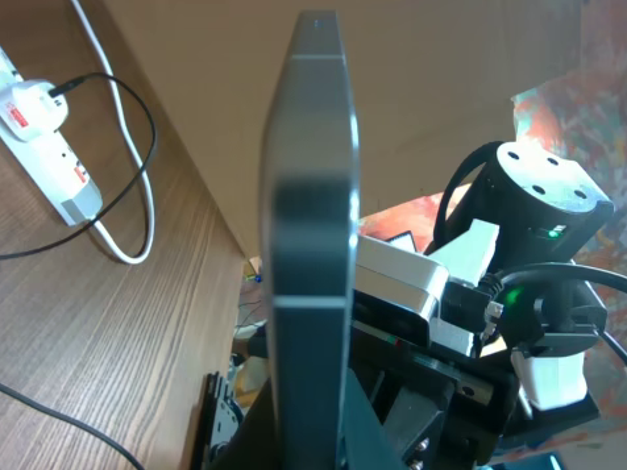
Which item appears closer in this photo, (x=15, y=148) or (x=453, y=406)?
(x=453, y=406)

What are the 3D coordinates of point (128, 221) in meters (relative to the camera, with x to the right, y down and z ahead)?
(-0.253, -0.018, 0.584)

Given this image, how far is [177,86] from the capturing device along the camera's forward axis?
2.625 ft

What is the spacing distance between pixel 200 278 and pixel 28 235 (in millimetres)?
347

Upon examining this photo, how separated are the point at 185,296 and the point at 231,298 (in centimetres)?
17.9

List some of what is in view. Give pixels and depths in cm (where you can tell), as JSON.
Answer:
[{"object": "white cord", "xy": [148, 196]}, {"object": "phone", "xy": [314, 196], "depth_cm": 4.4}]

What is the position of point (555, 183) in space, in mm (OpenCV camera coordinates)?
(121, -26, 212)

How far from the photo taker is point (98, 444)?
412 millimetres

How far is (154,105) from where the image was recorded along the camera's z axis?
0.782 meters

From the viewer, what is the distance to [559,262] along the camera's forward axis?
222mm

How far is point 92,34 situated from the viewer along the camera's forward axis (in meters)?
0.647

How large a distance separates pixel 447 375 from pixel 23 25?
0.599 m

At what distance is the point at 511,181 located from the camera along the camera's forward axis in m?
0.207

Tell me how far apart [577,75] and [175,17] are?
218.9cm

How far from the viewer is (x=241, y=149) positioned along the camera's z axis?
87.3 centimetres

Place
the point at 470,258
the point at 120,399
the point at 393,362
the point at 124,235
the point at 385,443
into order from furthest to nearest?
the point at 124,235 > the point at 120,399 > the point at 393,362 > the point at 470,258 > the point at 385,443

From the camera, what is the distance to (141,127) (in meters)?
0.710

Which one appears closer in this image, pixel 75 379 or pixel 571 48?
pixel 75 379
